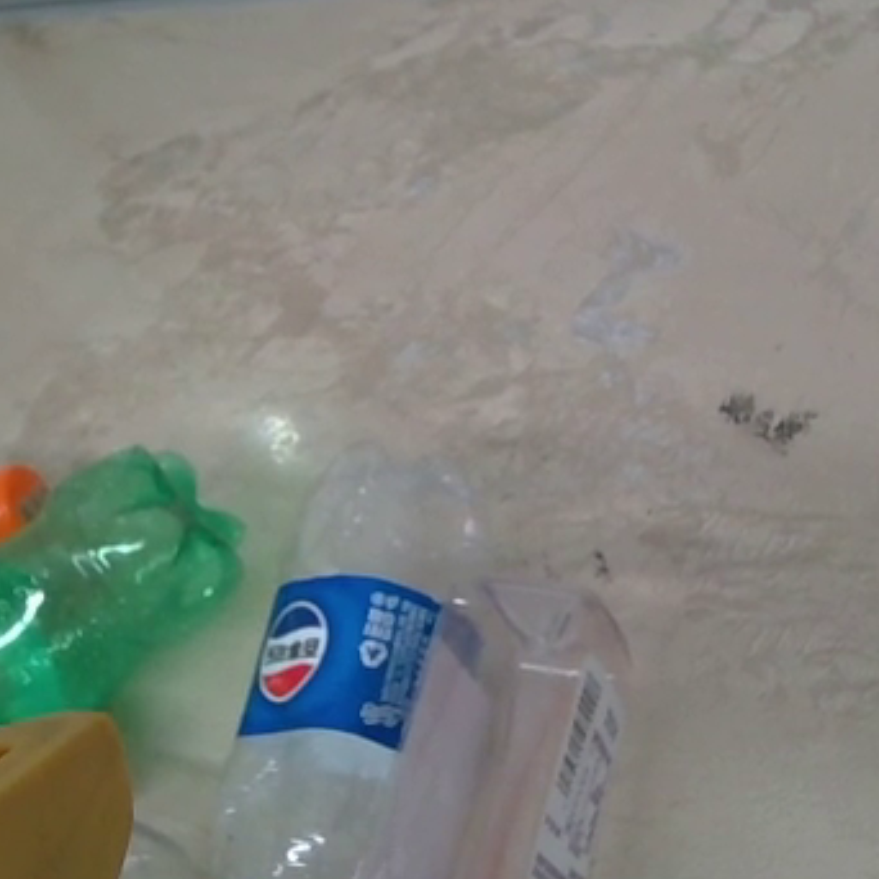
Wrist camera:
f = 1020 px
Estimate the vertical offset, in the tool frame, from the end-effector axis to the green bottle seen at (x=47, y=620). It's 11.7 centimetres down in the gripper's frame.
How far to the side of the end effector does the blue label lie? It comes to 5.8 centimetres left.
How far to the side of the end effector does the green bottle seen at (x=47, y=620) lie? It comes to 15.1 centimetres left.
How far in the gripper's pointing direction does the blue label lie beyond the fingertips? Still 13.5 centimetres.
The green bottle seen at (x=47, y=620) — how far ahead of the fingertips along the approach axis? 16.1 centimetres from the fingertips.
